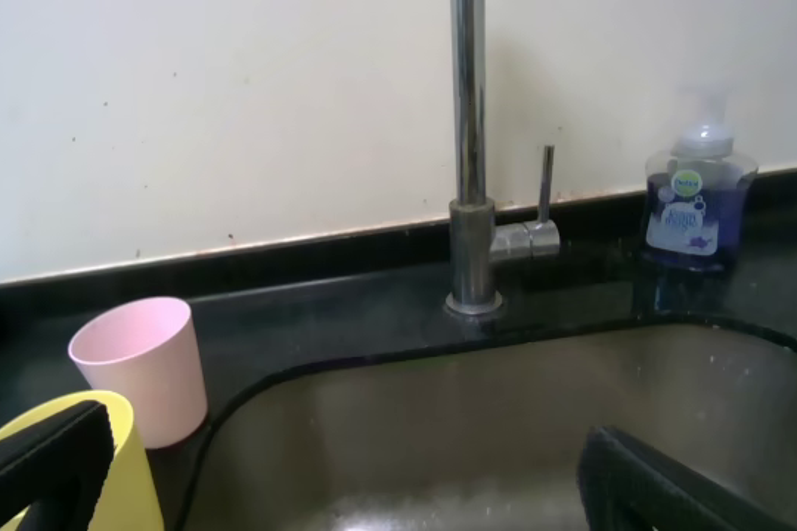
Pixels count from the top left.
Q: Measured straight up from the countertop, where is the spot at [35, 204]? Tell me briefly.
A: It's 122mm up.
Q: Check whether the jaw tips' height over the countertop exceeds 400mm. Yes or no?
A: No
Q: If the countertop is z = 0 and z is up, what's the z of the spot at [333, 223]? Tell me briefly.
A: It's 59mm up.
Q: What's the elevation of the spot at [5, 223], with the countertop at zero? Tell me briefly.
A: It's 108mm up.
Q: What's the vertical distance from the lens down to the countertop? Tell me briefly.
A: The camera is at 243mm.
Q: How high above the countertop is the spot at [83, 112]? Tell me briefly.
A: It's 200mm up.
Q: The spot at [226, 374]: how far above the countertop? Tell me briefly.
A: Its height is 0mm.
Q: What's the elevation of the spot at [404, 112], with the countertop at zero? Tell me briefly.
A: Its height is 157mm.
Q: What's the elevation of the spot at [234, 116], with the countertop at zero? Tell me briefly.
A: Its height is 176mm.
